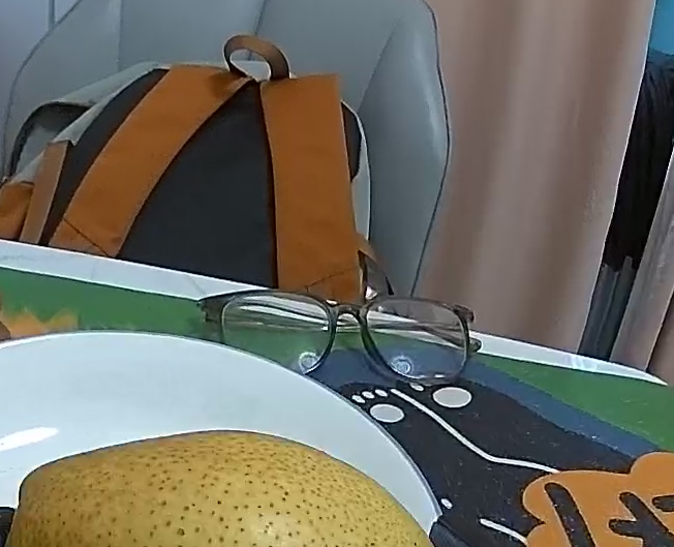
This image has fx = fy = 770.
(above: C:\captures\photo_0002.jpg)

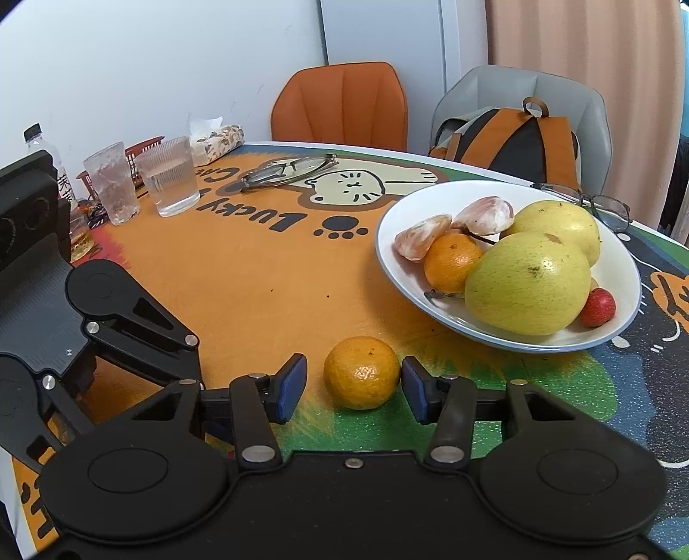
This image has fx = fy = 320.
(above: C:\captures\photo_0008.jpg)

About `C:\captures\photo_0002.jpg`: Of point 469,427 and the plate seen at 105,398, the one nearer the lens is the plate seen at 105,398.
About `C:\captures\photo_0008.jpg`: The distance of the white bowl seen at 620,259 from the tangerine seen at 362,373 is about twenty-one centimetres.
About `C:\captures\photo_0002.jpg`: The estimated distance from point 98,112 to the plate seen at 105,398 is fifty-one centimetres.
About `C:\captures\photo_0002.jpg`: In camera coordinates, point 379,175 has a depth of seventy centimetres.
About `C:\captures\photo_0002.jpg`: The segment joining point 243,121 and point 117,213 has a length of fifteen centimetres.
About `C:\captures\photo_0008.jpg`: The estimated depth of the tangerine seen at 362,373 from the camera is fifteen centimetres.
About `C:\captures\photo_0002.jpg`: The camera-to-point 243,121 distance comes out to sixty-nine centimetres.
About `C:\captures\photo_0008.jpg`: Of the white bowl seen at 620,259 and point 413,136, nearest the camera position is the white bowl seen at 620,259.
